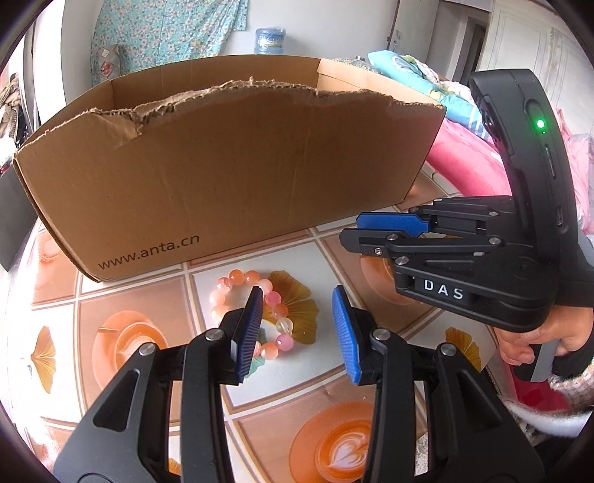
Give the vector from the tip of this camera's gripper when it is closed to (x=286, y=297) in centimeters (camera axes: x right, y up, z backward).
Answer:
(-0.7, -0.4, -1.2)

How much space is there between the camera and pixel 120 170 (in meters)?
0.08

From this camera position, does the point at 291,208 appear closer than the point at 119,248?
No

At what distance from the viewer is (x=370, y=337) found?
0.255ft

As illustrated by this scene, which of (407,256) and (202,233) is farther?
(202,233)

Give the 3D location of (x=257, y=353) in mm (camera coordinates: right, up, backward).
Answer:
(-23, -66, -115)

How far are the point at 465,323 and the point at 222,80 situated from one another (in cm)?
37.8

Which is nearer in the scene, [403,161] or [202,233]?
[202,233]

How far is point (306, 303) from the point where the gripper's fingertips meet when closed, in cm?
1.4

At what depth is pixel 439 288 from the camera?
7.9 cm

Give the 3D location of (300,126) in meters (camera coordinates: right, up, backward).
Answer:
(0.001, 0.058, -0.109)

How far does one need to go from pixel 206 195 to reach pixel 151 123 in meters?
0.05

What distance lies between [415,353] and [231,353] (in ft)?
0.23

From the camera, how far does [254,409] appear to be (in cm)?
9.3

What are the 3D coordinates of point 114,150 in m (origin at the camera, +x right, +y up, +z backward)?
(-0.081, 0.038, -0.070)

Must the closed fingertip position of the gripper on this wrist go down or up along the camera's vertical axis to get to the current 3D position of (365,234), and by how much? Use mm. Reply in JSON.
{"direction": "up", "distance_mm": 36}

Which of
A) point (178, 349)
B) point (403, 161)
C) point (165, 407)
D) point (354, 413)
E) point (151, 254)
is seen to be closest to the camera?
point (165, 407)

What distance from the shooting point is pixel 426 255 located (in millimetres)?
95

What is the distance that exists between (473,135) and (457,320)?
620 millimetres

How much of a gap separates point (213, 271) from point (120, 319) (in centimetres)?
7.7

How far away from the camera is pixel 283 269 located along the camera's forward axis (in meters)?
0.16

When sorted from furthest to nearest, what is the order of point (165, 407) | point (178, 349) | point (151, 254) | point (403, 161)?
point (403, 161), point (151, 254), point (178, 349), point (165, 407)

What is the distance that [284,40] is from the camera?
1.50m

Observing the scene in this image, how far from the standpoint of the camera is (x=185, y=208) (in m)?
0.12

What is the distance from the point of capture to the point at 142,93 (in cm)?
19.4

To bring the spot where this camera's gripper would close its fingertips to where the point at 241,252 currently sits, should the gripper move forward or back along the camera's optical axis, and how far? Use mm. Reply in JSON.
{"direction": "forward", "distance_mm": 31}

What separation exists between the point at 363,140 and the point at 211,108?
97mm
